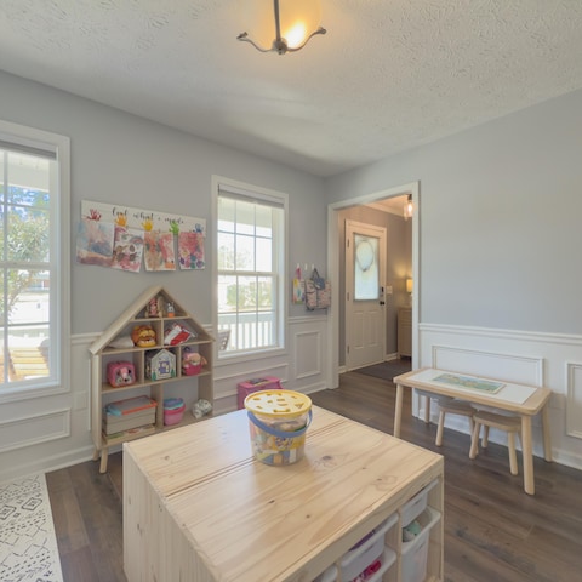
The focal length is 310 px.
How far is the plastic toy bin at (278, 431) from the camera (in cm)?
106.2
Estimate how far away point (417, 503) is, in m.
1.025
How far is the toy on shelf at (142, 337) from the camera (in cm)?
225.1
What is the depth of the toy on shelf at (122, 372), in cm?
213.9
